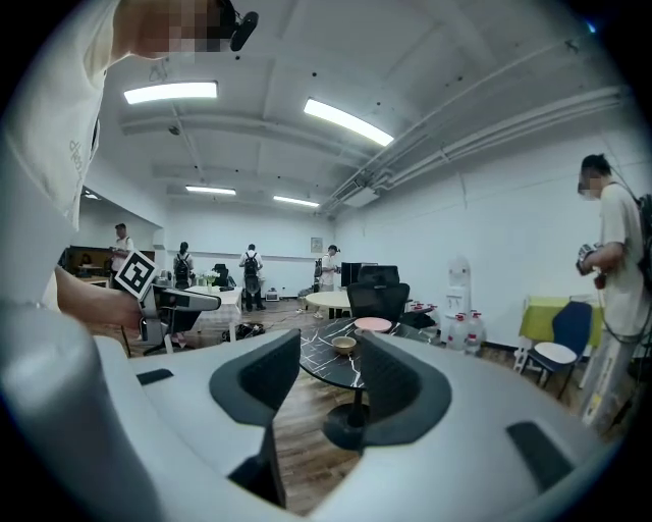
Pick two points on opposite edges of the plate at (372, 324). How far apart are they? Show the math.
Real size ≈ 24.8 cm
Edges: (354, 322), (391, 326)
Size in the image = √((391 − 354)² + (326 − 322)²) = 37 px
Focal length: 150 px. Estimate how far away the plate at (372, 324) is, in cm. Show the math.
Distance from the camera = focal length × real size / size in the image = 150 × 24.8 / 37 = 100.5 cm
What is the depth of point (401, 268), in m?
2.921
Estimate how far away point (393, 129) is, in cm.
201.7
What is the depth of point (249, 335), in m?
1.985
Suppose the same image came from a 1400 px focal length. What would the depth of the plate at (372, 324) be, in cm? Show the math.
Distance from the camera = focal length × real size / size in the image = 1400 × 24.8 / 37 = 938.4 cm
